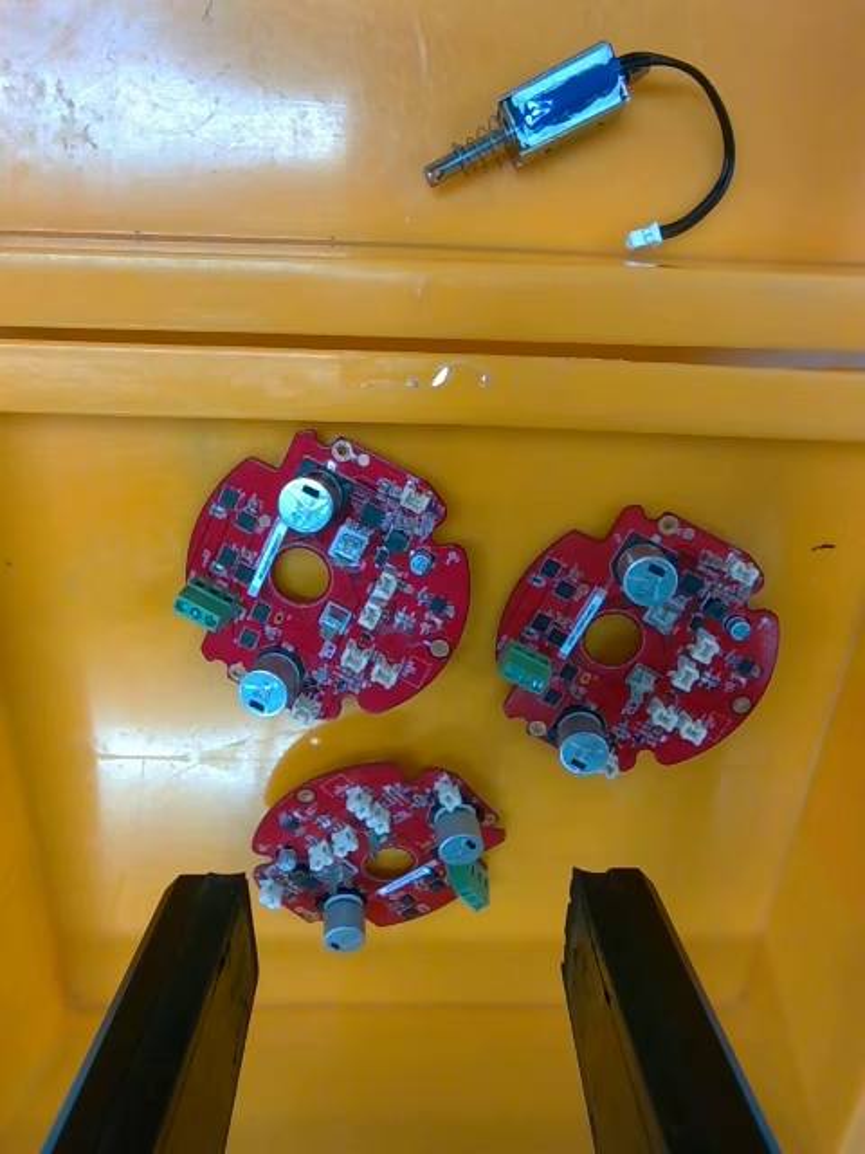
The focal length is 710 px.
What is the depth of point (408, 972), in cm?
30.4
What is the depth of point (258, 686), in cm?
22.0
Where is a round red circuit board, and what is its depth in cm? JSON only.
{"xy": [388, 610], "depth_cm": 22.6}
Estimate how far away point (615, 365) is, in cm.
14.9
